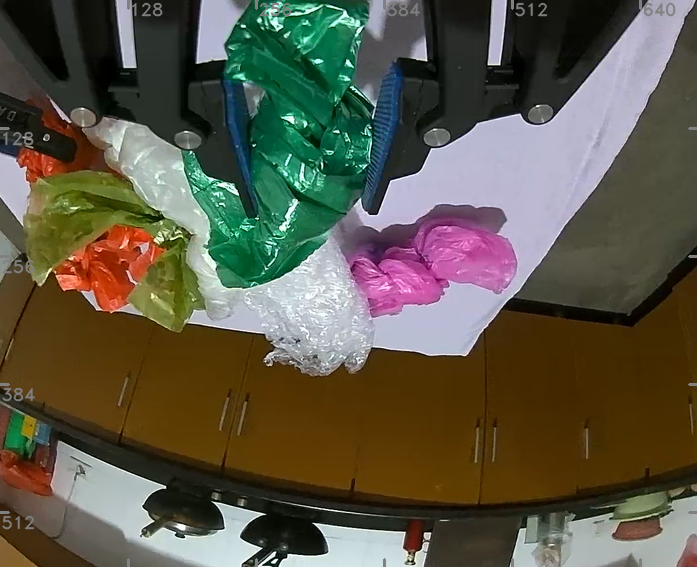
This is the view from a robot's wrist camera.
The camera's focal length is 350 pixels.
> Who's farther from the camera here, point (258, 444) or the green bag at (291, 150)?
point (258, 444)
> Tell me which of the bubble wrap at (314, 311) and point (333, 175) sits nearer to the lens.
point (333, 175)
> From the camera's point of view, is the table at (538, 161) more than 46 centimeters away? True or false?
False.
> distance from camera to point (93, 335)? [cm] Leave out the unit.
107.3
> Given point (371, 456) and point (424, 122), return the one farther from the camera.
point (371, 456)
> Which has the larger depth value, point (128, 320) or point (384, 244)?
point (128, 320)
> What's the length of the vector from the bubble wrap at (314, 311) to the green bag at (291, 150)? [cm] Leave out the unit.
15.9
